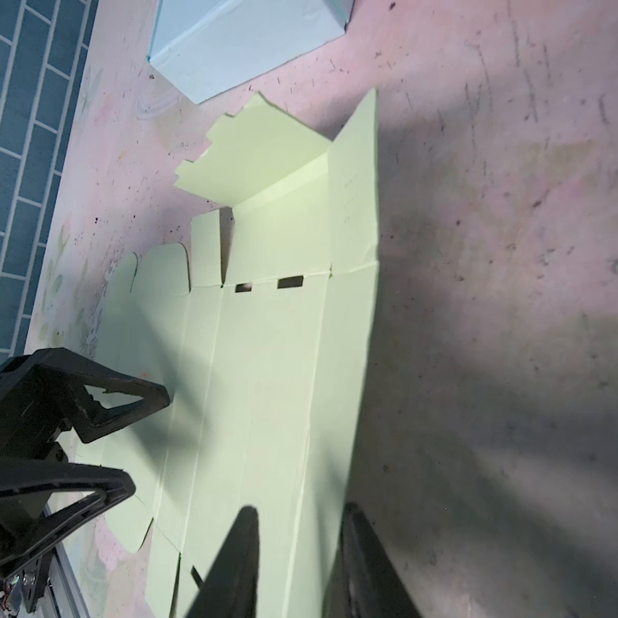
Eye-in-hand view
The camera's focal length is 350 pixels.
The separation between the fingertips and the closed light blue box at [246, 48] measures 0.237 m.
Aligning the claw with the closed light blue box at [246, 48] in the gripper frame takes 0.026 m left and 0.132 m up.
